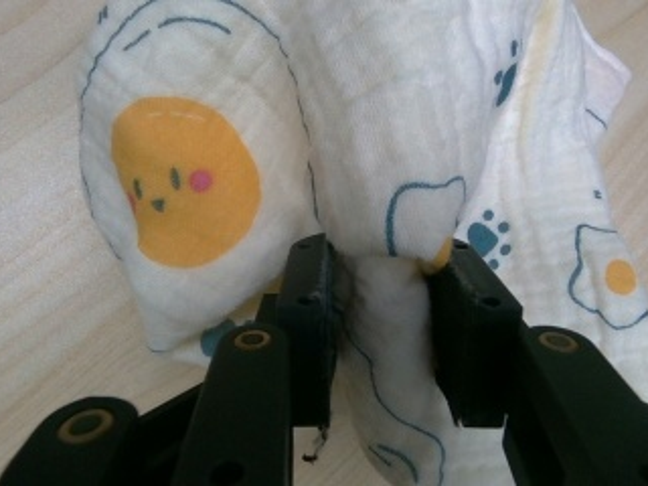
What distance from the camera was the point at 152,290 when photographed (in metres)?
0.088

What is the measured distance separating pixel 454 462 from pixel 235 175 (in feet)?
0.237

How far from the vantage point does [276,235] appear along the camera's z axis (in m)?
0.086

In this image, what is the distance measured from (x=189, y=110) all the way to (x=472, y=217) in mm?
84

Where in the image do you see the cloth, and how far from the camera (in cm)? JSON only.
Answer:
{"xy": [397, 152], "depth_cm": 7.2}

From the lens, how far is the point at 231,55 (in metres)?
0.082

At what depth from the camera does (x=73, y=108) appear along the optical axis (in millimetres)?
125

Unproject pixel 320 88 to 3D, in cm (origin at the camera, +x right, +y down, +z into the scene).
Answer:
(0.0, -2.7, 7.7)

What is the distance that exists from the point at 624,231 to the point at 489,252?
5.9cm

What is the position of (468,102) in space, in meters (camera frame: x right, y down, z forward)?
(0.025, -0.024, 0.075)

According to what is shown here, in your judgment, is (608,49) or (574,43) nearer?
(574,43)

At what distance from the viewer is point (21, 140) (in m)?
0.123

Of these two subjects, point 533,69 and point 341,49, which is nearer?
point 341,49

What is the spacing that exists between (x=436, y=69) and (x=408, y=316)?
4.3 cm

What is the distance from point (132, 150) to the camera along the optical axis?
0.300ft

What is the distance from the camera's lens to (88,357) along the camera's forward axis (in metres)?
0.126

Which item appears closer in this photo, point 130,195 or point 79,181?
point 130,195

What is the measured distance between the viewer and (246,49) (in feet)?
0.266
